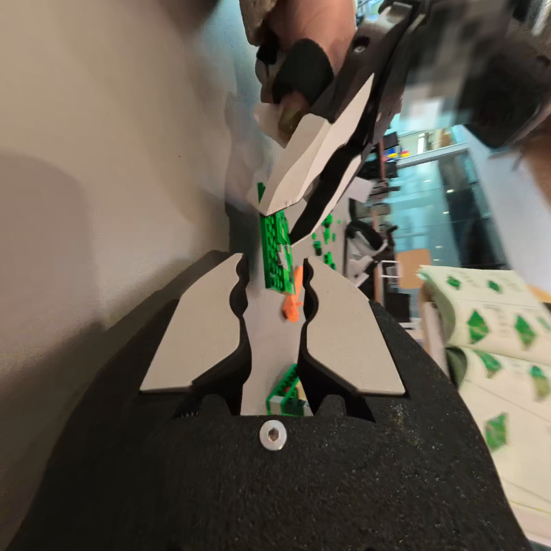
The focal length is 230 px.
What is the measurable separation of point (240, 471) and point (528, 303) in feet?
1.897

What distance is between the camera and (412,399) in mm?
60

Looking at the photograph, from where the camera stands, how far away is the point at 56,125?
78 millimetres

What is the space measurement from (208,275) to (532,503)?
506 mm

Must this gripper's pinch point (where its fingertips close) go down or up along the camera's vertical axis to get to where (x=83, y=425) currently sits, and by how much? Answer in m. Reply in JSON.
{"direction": "down", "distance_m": 0.045}

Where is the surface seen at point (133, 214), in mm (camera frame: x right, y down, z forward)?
(-61, -26, 99)

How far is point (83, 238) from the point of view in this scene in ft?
0.271

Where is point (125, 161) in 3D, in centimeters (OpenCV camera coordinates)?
(-6.3, -4.8, 9.8)

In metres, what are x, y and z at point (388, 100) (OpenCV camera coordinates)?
(0.074, -0.115, 0.151)

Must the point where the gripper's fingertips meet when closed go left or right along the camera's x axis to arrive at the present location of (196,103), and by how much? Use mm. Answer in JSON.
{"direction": "left", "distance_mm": 47}

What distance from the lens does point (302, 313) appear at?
27.7 centimetres

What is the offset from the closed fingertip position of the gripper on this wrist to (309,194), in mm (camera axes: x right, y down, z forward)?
(28, -58, 49)

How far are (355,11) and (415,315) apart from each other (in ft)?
13.975

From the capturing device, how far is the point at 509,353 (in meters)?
0.372

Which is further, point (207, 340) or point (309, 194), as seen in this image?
point (309, 194)

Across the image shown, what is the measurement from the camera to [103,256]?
0.287 ft

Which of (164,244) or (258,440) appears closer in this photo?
(258,440)

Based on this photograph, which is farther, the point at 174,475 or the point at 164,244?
the point at 164,244

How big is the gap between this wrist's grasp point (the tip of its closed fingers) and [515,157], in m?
6.333

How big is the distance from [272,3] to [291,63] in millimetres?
55

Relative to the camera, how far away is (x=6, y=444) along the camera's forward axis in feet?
0.206

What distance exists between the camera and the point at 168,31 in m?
0.122

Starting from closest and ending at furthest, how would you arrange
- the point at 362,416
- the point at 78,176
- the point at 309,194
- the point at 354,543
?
the point at 354,543
the point at 362,416
the point at 78,176
the point at 309,194

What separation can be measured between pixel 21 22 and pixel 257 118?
0.101 m

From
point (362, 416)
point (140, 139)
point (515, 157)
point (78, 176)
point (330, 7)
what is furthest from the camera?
point (515, 157)

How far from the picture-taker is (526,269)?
3299mm

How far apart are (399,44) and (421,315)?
1.451 ft
